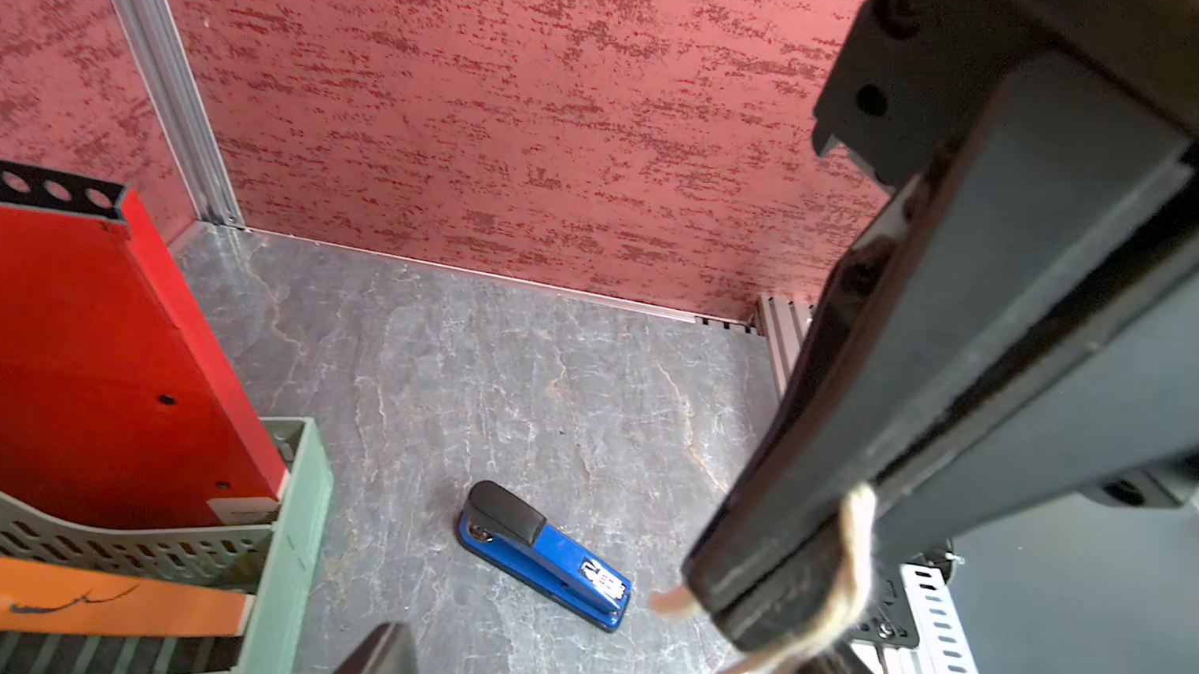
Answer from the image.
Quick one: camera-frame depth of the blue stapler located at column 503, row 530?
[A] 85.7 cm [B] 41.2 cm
B

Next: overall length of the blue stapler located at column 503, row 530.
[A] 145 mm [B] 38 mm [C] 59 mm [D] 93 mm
A

